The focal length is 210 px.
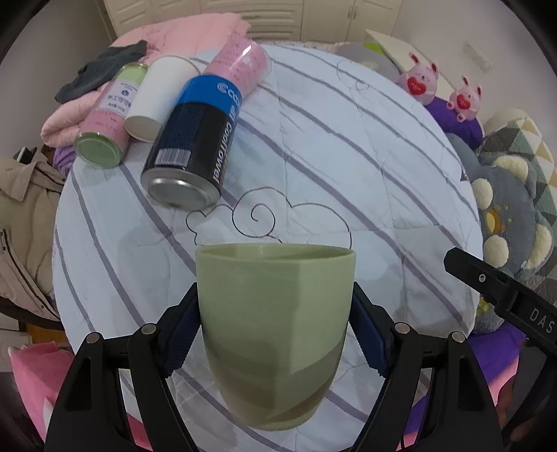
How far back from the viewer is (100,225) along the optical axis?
0.168 metres

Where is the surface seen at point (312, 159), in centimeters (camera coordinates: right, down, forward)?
(3.6, -6.6, 19.2)

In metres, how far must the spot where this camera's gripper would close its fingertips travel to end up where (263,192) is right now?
0.082

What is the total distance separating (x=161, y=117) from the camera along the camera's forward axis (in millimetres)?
164

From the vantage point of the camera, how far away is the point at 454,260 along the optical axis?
0.109 m

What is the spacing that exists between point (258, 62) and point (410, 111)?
0.215 m

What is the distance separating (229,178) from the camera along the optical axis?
184mm

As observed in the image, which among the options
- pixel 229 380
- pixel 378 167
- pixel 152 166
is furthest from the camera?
pixel 378 167

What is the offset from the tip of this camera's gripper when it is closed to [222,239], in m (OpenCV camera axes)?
(-0.040, -0.027, 0.036)

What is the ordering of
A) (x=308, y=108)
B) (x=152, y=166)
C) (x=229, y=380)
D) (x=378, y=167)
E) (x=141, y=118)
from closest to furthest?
(x=229, y=380), (x=152, y=166), (x=141, y=118), (x=378, y=167), (x=308, y=108)

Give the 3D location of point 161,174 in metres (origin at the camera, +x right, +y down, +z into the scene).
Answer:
(-0.075, -0.036, 0.125)

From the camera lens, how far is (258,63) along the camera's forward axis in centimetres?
18.4

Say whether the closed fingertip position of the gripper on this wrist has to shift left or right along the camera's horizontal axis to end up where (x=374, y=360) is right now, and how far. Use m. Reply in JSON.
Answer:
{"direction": "right", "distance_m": 0.041}

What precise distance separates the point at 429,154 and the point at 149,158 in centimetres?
29.2

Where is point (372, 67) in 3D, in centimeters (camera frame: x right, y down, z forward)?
(45.8, -75.1, 71.0)

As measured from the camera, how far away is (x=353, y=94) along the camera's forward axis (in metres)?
0.228

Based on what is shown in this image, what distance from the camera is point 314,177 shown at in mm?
185

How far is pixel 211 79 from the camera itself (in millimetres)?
150

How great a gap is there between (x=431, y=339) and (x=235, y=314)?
0.083 m

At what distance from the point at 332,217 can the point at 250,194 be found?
7.1 cm

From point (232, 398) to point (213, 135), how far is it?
170mm

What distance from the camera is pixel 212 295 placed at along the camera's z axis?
8.1 centimetres

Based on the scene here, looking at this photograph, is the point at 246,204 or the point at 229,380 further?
the point at 246,204

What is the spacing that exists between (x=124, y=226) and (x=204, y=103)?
0.132m

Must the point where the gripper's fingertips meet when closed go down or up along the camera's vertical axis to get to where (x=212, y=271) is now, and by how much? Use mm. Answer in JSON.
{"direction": "up", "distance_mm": 18}

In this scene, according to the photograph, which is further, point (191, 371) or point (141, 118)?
point (141, 118)

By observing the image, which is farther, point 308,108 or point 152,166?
point 308,108
